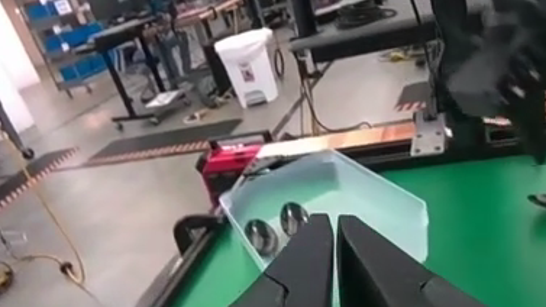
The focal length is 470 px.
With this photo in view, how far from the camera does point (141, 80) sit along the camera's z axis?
17.335ft

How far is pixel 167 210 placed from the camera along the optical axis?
2900 mm

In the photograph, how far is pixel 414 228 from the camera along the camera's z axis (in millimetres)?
500

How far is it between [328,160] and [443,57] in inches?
8.78

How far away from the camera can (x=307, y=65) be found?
1200 mm

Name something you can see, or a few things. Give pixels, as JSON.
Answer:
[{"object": "clear plastic bin", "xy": [329, 200]}]

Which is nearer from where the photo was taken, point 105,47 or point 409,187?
point 409,187

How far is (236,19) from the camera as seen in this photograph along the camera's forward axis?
5.15 meters

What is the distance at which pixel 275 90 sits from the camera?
4.16m

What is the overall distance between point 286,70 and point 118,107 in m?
2.00

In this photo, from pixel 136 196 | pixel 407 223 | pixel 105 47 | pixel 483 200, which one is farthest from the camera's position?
pixel 105 47

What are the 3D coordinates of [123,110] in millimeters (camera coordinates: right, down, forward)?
(-1617, -465, 5161)

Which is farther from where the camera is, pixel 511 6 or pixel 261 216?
pixel 261 216

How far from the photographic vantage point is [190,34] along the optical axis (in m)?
5.09

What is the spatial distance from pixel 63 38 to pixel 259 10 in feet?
7.87

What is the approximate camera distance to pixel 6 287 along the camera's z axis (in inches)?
103.65

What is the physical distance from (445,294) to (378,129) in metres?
0.82

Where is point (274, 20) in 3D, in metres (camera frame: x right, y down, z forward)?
(0.021, -1.521, 5.386)
